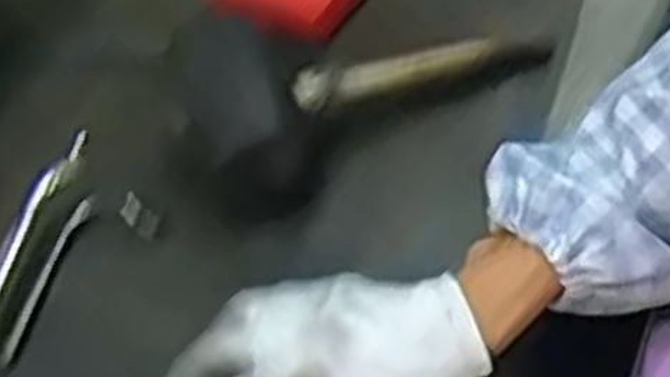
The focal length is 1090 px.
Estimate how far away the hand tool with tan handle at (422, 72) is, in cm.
66.9
